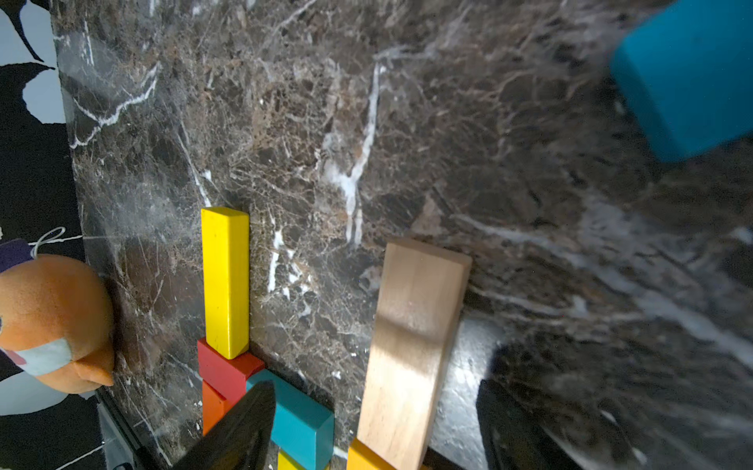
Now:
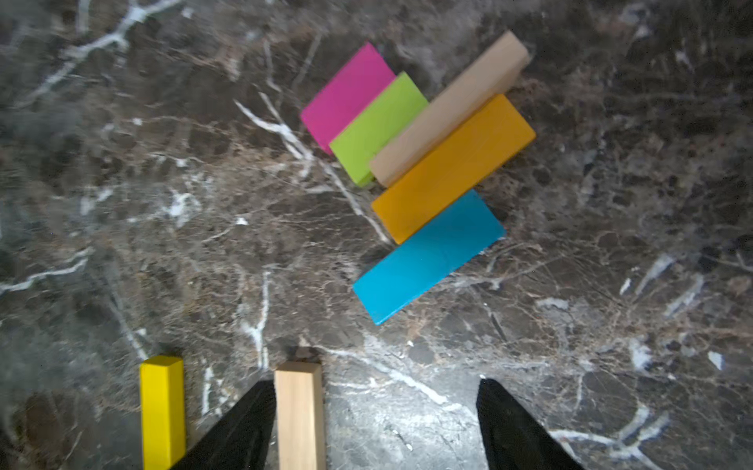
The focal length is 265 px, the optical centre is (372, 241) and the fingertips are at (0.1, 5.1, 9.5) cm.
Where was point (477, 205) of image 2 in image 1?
out of view
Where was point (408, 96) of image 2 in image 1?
out of view
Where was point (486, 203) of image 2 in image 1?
out of view
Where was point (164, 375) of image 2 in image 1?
[225, 228]
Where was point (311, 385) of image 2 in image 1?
[457, 281]
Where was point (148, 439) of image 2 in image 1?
[208, 303]
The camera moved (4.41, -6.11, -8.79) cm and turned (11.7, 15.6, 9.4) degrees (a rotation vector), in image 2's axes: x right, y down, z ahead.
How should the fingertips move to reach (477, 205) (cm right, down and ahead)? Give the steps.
Same point in image 1: out of view, so can't triangulate
Depth by eye ≈ 14.7 cm
Right of the camera ≈ 5.8 cm
Down from the camera ≈ -1.8 cm
Offset = (right, down, depth) − fingertips = (5.8, -1.8, 14.7) − (0.1, 5.1, 9.5) = (5.7, -6.9, 5.2) cm
Would closing now pinch that exact spot? no
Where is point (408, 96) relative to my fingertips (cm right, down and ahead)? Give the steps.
Same point in image 1: out of view, so can't triangulate
Depth by eye ≈ 15.6 cm
Right of the camera ≈ 2.1 cm
Down from the camera ≈ -8.0 cm
Offset = (right, down, depth) − fingertips = (2.1, -8.0, 15.6) − (0.1, 5.1, 9.5) = (2.0, -13.1, 6.1) cm
Would closing now pinch that exact spot? no
